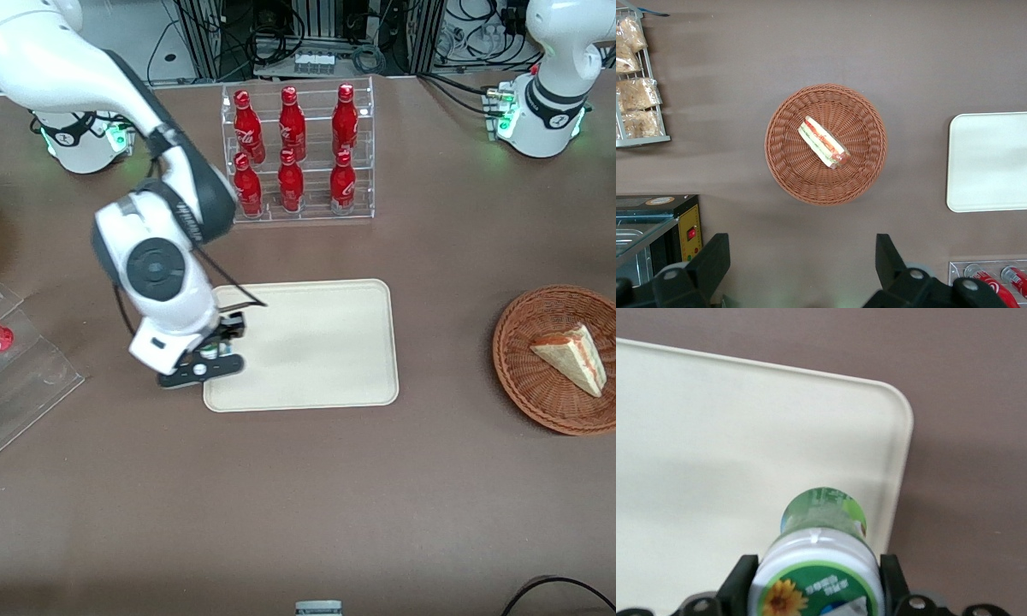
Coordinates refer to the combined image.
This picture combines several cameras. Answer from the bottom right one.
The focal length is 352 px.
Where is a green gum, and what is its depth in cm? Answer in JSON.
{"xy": [817, 579], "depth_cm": 13.0}
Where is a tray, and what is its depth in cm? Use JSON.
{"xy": [684, 473], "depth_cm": 31.0}
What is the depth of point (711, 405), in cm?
29.9
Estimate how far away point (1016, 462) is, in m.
0.32
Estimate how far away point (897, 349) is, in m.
0.29
